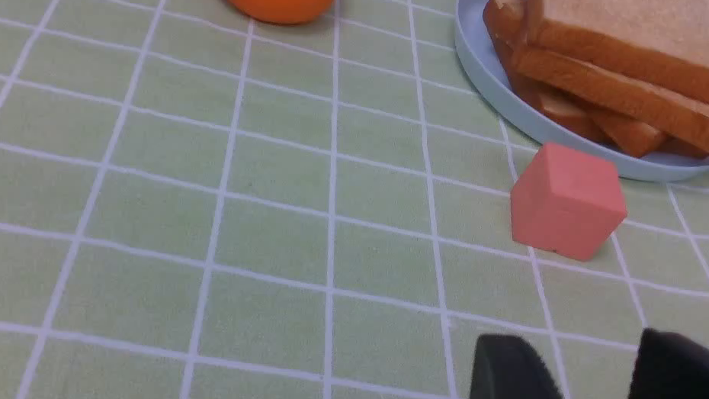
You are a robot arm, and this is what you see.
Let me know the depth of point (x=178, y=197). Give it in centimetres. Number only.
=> 26.4
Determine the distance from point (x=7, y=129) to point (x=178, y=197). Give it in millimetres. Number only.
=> 71
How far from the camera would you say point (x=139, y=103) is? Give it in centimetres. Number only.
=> 29.7
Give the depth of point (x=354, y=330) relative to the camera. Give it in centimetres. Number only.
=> 24.3
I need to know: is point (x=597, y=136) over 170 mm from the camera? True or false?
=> true
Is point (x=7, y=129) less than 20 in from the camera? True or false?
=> true
